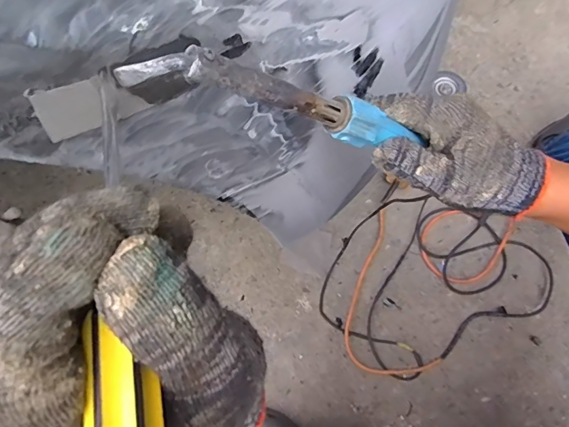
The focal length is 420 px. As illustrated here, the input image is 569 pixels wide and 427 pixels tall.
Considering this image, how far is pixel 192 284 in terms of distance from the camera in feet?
0.406

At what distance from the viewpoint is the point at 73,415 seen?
115 millimetres

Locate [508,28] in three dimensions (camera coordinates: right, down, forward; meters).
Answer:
(0.622, -0.512, 1.124)

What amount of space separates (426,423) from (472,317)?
218 mm

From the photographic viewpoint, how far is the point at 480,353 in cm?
78.6

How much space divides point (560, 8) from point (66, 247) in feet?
4.761

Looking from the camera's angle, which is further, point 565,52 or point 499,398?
point 565,52

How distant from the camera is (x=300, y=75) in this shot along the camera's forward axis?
0.266 metres

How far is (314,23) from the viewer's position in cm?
24.6

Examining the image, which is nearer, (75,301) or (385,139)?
(75,301)

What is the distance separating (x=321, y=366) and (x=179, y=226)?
702mm

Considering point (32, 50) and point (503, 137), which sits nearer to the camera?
point (32, 50)

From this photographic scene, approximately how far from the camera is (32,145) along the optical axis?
0.653 feet

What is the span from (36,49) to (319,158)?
22.3cm

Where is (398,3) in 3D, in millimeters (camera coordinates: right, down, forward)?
(83, -153, 299)

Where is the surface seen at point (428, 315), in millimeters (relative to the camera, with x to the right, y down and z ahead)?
(289, 205, 820)

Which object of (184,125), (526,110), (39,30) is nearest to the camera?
(39,30)

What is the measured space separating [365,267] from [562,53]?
0.826m

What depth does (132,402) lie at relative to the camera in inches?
4.55

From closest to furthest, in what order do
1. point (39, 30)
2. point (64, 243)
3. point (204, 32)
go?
1. point (64, 243)
2. point (39, 30)
3. point (204, 32)

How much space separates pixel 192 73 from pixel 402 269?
29.64 inches

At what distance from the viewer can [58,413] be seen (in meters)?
0.111

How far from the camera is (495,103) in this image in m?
1.041
